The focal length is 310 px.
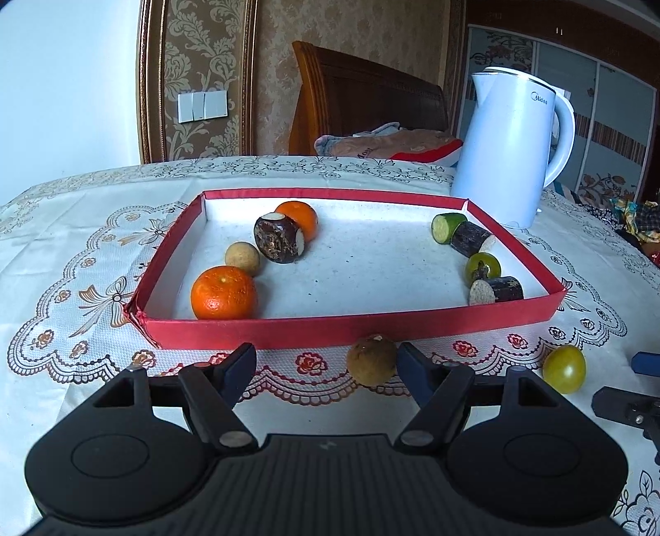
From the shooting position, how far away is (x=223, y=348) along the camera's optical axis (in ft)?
0.57

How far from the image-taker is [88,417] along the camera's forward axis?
0.176 ft

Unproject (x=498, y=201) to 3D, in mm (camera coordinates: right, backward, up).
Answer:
(246, -388, 104)

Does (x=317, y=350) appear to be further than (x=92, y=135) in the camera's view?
No

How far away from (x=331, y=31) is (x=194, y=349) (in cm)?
147.8

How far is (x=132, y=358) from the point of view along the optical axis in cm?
16.2

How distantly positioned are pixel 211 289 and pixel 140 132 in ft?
2.52

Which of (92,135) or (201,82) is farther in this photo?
(201,82)

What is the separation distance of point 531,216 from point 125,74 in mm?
977

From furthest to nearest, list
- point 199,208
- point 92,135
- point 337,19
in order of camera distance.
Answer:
point 337,19 > point 92,135 > point 199,208

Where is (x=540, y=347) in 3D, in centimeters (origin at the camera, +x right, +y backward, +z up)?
(16.8, -19.5, -5.8)

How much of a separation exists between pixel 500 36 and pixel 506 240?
3.76 metres

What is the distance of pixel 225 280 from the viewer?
182 millimetres

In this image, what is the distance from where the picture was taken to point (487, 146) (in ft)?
1.21

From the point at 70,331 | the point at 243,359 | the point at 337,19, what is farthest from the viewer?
the point at 337,19

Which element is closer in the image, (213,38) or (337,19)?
(213,38)

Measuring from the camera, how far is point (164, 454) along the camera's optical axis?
49mm

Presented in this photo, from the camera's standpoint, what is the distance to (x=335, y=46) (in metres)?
1.16

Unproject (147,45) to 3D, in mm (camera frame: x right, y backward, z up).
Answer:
(-474, -539, 603)

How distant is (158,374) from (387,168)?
21.13 inches

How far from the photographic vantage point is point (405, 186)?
0.47 m

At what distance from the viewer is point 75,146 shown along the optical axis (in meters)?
0.58

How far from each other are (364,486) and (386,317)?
12.9cm
